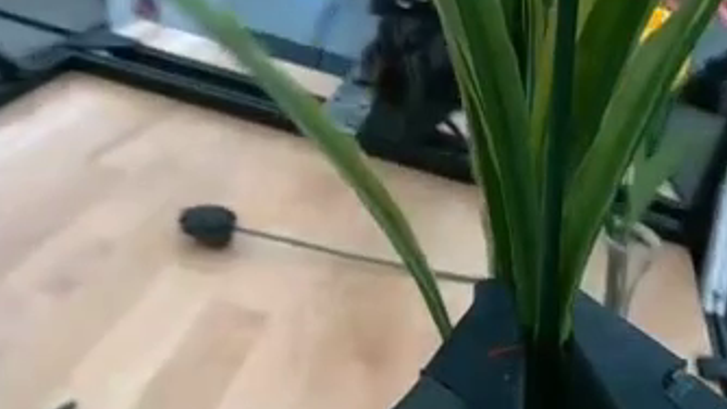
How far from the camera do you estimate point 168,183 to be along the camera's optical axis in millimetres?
706

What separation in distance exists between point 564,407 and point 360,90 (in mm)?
817

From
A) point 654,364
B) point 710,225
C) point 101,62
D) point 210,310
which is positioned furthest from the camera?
point 101,62

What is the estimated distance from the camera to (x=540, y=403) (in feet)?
0.290

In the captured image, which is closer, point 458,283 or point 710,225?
point 458,283

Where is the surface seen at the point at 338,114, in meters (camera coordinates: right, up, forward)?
(-0.026, 0.105, 0.834)

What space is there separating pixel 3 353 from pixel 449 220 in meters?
0.415

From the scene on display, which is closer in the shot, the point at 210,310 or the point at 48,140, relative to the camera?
the point at 210,310

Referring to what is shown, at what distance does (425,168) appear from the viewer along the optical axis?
0.816 m

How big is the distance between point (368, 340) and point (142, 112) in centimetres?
40.0

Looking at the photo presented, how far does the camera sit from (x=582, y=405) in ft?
0.240

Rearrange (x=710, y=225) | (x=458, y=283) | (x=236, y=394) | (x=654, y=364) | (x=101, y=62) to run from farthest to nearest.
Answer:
(x=101, y=62)
(x=710, y=225)
(x=458, y=283)
(x=236, y=394)
(x=654, y=364)

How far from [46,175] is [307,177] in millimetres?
241

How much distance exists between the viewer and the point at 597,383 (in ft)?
0.227

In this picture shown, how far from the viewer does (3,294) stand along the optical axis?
1.810 ft

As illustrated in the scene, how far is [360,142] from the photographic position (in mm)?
809

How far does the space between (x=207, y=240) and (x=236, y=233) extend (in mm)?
38

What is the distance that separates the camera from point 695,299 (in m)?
0.704

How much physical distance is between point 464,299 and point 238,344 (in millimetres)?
208

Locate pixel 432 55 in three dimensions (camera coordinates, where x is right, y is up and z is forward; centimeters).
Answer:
(6.6, 14.1, 66.3)

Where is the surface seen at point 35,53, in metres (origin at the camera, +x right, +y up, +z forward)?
(-0.367, 0.172, 0.851)

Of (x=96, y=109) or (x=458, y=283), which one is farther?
(x=96, y=109)

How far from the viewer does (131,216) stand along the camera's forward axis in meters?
0.655
